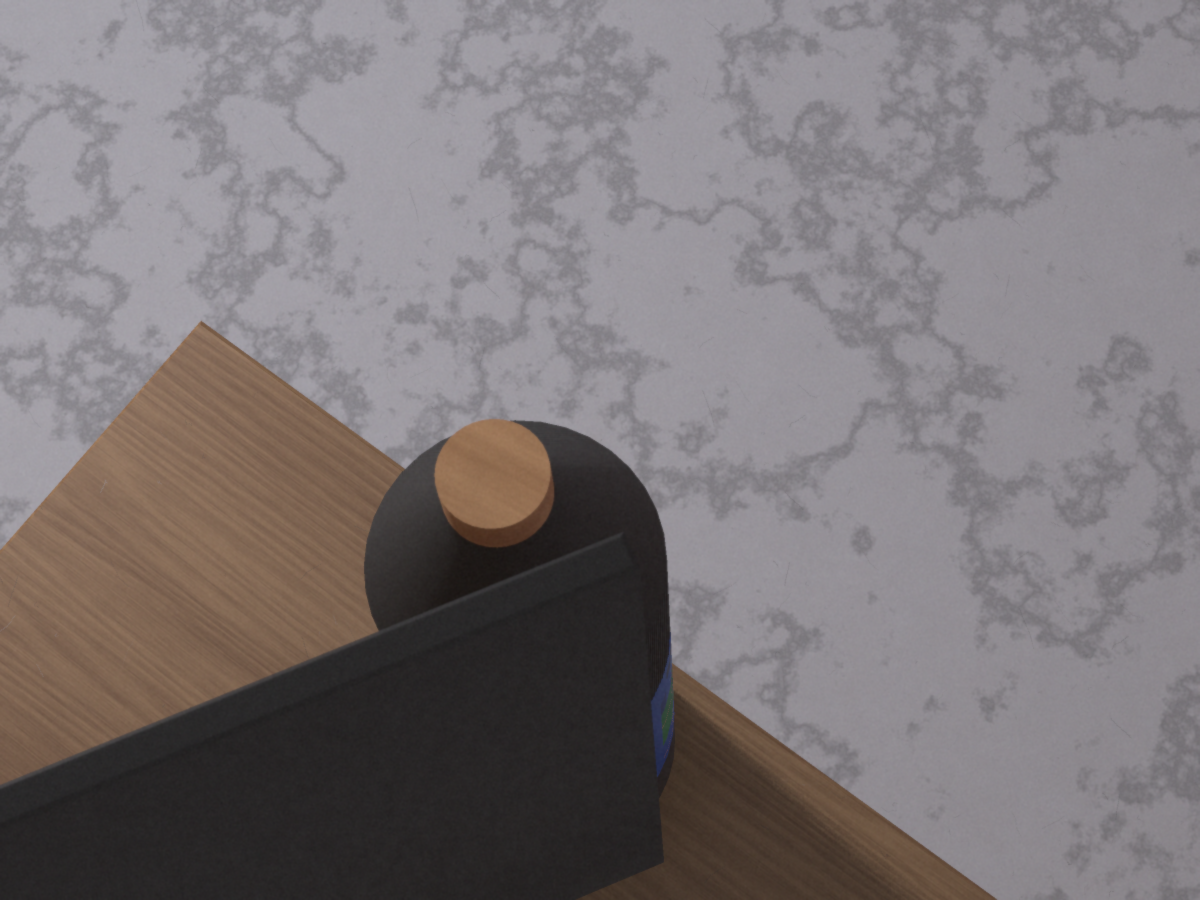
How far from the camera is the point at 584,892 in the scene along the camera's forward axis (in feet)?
2.402

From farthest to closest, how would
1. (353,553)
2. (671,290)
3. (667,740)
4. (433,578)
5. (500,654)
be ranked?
(671,290)
(353,553)
(667,740)
(433,578)
(500,654)

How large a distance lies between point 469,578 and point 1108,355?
1.335 m

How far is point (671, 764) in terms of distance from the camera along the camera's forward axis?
2.907 ft

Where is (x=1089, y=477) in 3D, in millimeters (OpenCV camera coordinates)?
(387, 22, 1849)

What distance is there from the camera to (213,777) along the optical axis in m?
0.452

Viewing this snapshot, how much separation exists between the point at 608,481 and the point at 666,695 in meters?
0.137

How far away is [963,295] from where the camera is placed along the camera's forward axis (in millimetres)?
1906

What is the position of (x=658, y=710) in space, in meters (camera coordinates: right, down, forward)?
(0.019, 0.085, 0.767)

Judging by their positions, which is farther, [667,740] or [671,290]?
[671,290]

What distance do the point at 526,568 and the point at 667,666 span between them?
138 millimetres

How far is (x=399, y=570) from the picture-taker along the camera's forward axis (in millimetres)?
654

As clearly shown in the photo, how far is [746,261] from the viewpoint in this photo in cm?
192.4

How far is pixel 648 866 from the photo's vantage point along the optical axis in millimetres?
736

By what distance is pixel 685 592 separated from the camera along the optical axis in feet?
6.005

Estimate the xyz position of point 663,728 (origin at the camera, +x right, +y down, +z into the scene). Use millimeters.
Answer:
(22, 96, 803)

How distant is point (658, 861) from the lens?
28.92 inches

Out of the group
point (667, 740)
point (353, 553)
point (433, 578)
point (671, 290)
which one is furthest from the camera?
point (671, 290)

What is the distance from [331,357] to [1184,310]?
69.4 cm

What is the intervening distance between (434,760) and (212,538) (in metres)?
0.438

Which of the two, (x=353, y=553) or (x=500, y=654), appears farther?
(x=353, y=553)

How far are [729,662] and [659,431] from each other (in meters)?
0.198

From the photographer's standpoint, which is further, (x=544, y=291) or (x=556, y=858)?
(x=544, y=291)
